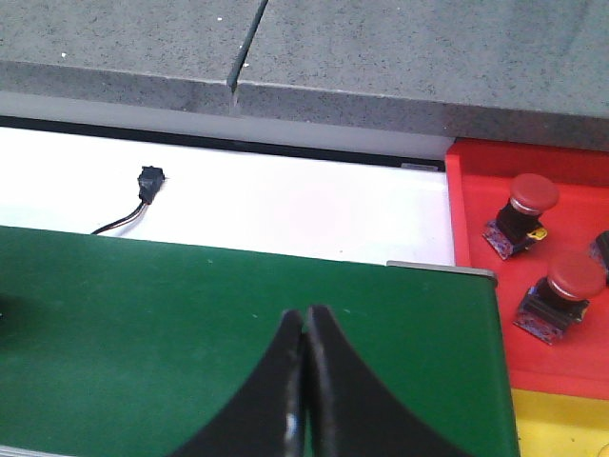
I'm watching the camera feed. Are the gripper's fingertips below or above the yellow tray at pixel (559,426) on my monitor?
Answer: above
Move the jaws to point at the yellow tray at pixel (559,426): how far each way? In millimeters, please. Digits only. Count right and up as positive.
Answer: 178, -185
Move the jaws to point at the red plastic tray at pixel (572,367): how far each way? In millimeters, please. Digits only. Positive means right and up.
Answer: 202, -163
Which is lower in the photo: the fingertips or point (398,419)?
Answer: point (398,419)
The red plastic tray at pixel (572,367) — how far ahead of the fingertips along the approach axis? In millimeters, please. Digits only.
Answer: 202
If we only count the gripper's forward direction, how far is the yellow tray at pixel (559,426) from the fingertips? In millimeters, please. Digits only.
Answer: 165
